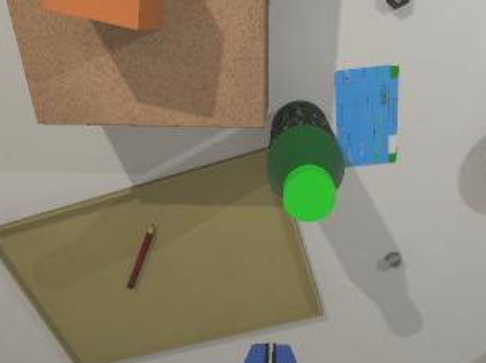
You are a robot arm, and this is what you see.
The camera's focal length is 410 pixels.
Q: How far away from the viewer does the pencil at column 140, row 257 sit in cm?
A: 42.9 cm.
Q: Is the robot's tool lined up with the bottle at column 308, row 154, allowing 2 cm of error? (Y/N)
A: N.
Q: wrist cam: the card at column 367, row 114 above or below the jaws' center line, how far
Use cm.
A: 2.0 cm up.
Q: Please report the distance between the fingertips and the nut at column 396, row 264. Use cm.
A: 32.2 cm.
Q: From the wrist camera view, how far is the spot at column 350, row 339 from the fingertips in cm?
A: 37.1 cm.
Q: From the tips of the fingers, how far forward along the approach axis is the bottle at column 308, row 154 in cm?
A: 13.6 cm.
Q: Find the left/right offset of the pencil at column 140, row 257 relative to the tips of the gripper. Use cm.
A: 14.0 cm left.
